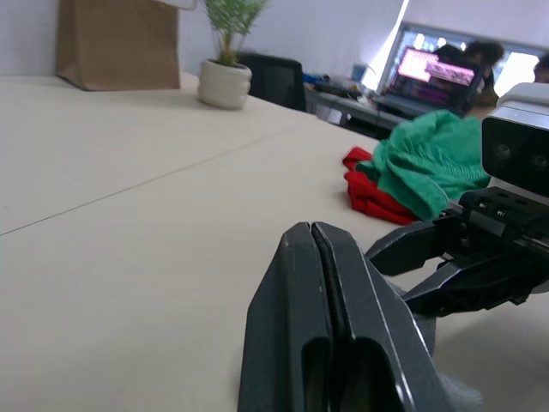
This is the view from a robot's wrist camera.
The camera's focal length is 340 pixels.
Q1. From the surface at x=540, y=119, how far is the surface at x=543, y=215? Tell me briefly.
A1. distance from the surface at x=540, y=119 to the surface at x=543, y=215 is roughly 5.0 cm

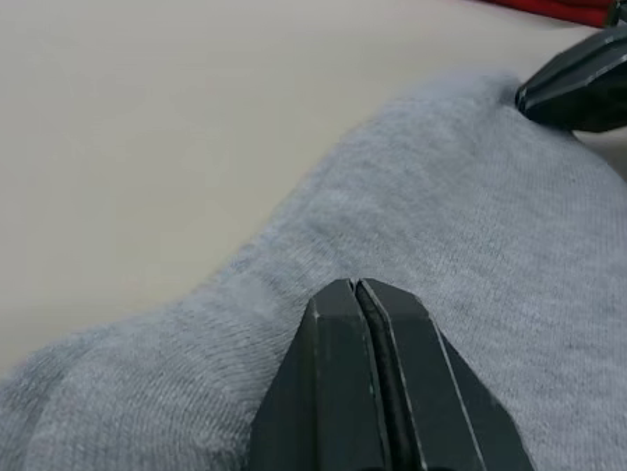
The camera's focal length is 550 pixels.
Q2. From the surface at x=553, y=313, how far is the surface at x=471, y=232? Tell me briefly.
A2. distance from the surface at x=553, y=313 to the surface at x=471, y=232 is roughly 2.6 cm

